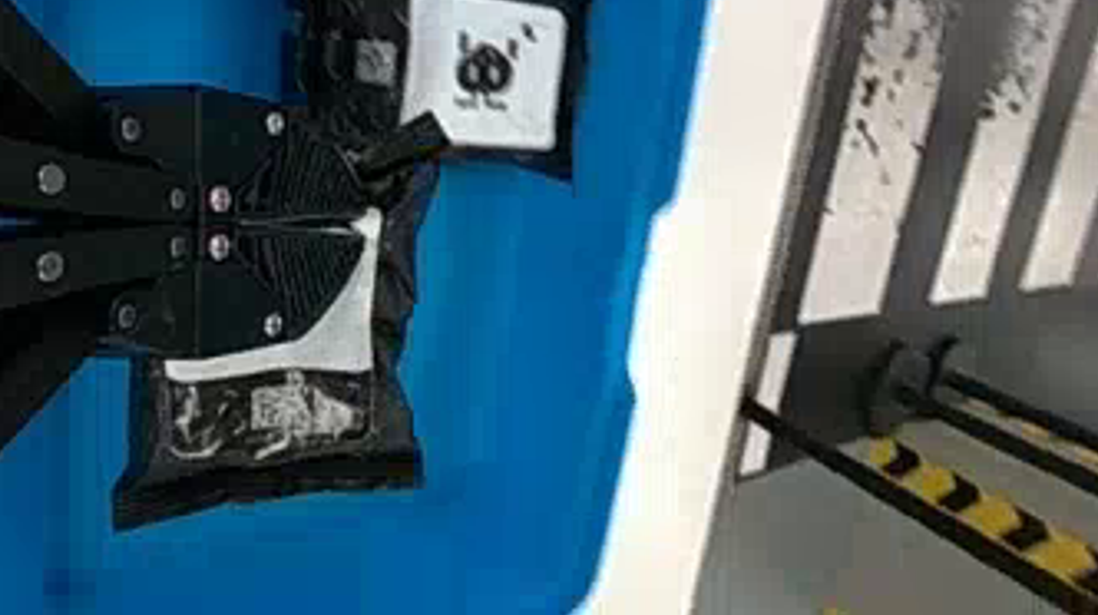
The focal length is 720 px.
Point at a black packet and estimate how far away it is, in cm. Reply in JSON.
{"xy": [428, 34], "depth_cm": 25.6}
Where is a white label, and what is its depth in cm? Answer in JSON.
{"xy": [484, 41], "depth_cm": 26.9}
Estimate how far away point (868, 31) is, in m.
1.75
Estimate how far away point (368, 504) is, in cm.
34.5
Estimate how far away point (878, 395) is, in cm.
227.6
